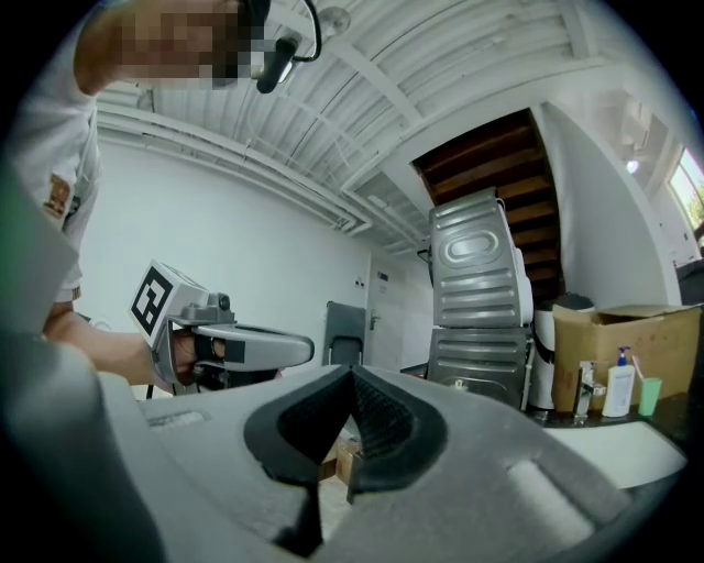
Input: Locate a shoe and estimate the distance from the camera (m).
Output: shoe not visible
